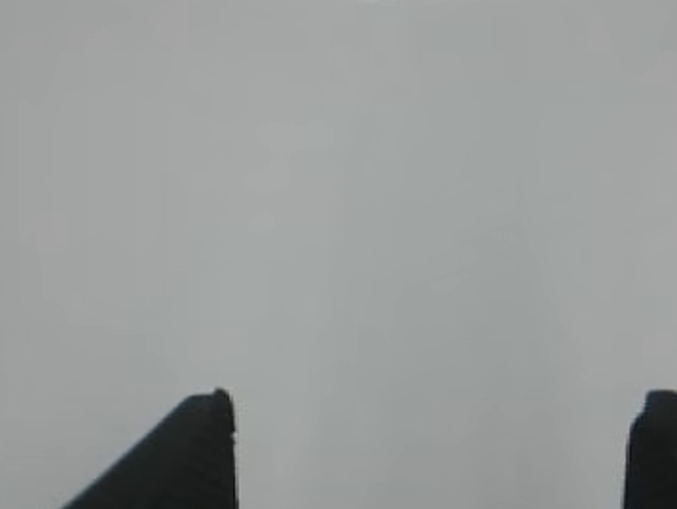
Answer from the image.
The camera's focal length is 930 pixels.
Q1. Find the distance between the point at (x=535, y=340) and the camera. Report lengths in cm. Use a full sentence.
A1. Measured from the camera, the point at (x=535, y=340) is 36.7 centimetres away.

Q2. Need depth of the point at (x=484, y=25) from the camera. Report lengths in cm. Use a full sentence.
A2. The distance between the lens and the point at (x=484, y=25) is 47.0 centimetres.

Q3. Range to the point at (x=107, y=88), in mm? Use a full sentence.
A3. The camera is separated from the point at (x=107, y=88) by 457 millimetres.

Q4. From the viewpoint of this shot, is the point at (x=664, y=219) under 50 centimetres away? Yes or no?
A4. yes

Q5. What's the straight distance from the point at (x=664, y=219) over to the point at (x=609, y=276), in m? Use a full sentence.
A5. The real-world distance between the point at (x=664, y=219) and the point at (x=609, y=276) is approximately 0.041 metres.

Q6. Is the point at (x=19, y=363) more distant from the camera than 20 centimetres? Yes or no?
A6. yes

